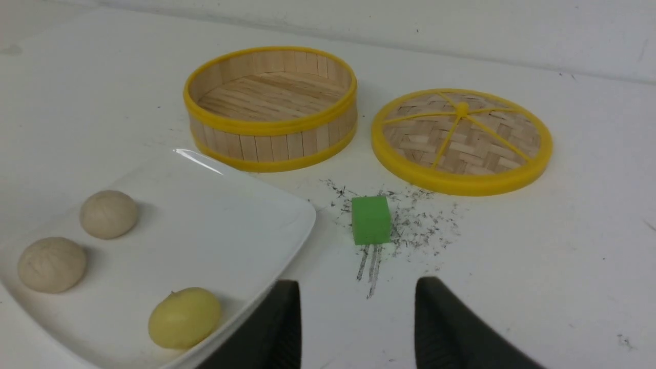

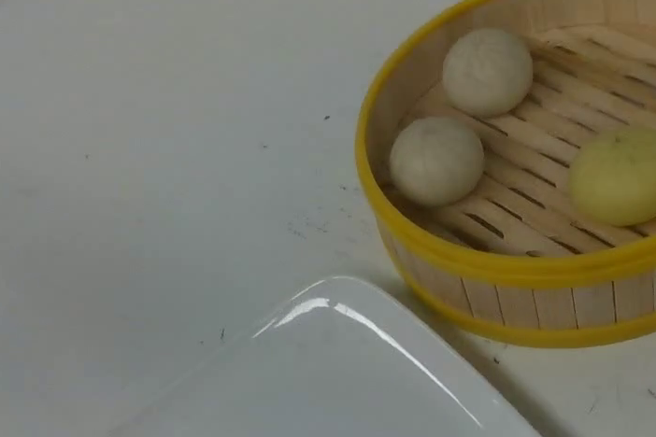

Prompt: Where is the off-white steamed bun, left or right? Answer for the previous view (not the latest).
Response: left

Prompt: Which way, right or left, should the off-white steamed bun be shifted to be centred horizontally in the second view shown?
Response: left

